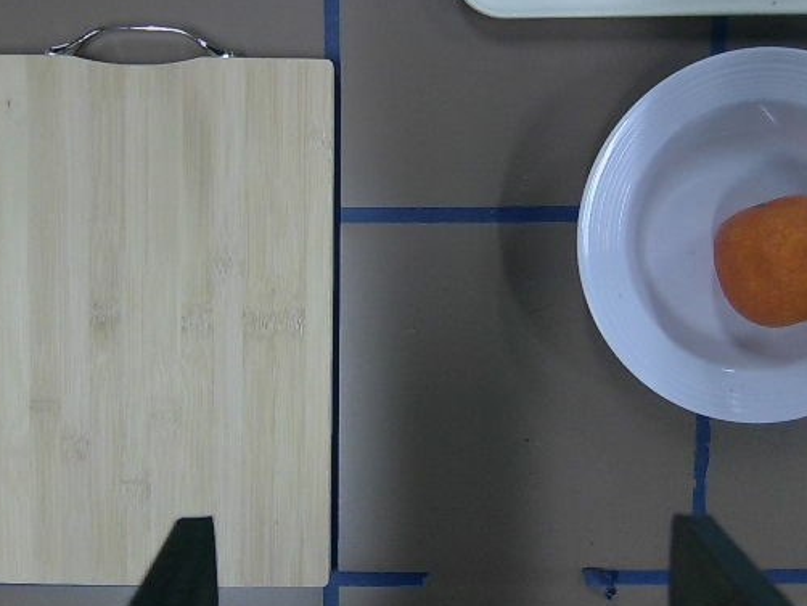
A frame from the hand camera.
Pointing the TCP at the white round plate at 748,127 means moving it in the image up.
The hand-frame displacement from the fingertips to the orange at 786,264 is two hundred eight millimetres to the right, thirty-four millimetres up and two hundred forty-five millimetres forward.
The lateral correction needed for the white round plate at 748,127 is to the right.
